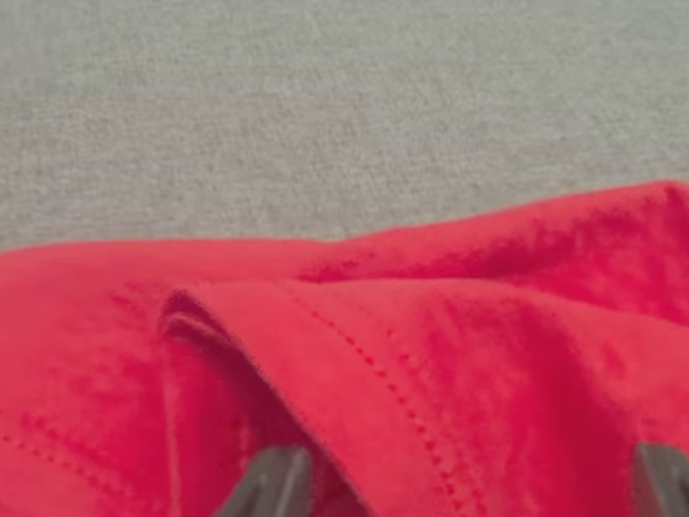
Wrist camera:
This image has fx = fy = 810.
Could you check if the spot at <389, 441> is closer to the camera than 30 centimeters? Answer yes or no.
yes
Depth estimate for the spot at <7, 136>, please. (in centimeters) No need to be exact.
Somewhere near 21 centimeters.
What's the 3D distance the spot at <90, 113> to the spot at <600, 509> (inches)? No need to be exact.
I get 6 inches.
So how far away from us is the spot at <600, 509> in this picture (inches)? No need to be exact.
4 inches from the camera.
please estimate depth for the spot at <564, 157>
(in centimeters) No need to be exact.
21 centimeters.
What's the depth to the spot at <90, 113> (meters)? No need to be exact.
Close to 0.22 meters.
